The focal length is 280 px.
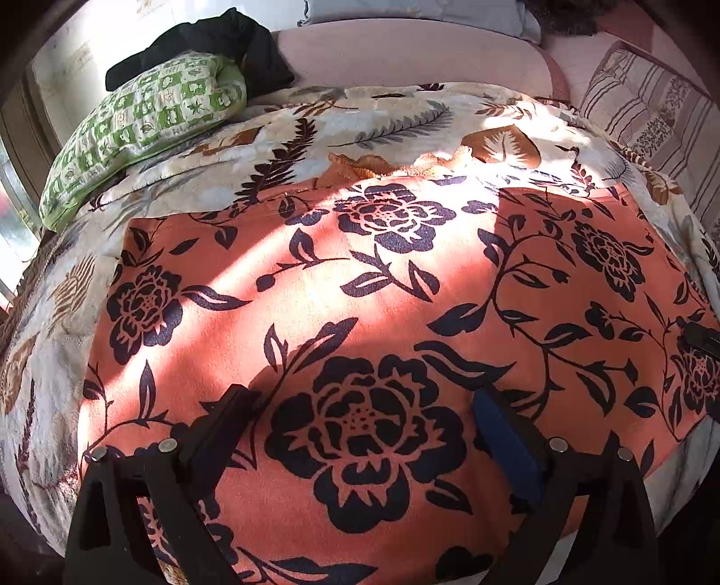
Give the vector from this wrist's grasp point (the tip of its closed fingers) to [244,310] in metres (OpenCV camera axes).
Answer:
(-0.058, -0.034, 0.002)

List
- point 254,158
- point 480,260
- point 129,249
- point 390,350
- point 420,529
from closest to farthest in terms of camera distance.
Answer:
point 420,529 → point 390,350 → point 480,260 → point 129,249 → point 254,158

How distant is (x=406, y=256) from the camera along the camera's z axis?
0.145 metres

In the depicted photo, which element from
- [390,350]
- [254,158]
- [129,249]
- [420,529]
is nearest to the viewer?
[420,529]

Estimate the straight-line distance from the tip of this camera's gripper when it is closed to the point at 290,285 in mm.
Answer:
60

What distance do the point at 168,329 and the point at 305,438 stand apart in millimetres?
100

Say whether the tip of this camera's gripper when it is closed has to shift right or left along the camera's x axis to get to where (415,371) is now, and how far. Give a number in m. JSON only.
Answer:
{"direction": "right", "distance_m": 0.023}

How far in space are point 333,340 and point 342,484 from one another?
61 mm

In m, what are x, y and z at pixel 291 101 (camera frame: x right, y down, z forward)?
(-0.126, -0.391, 0.401)

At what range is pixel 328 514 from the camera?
79mm

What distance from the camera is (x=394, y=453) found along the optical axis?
91mm

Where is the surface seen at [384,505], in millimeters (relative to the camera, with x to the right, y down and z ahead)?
(9, 69, 80)

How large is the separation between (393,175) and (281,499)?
0.780 ft

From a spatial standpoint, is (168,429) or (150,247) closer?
(168,429)

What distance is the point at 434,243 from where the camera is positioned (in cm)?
15.0

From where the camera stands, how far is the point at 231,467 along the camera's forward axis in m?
0.090

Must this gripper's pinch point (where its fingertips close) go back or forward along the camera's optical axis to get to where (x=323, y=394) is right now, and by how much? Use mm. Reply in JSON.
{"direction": "back", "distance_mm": 23}

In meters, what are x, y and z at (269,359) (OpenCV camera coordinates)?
(-0.040, 0.022, 0.118)

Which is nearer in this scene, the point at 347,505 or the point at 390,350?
the point at 347,505

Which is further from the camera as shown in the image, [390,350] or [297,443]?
[390,350]

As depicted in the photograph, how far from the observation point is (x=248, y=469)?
0.090 m

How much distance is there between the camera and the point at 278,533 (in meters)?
0.074

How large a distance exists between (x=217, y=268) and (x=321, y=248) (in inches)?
2.63

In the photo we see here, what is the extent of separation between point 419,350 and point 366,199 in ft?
0.386

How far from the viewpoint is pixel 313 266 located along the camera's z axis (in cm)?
14.5

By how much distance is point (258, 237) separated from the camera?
0.545 ft

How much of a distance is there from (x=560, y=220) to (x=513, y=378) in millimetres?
146
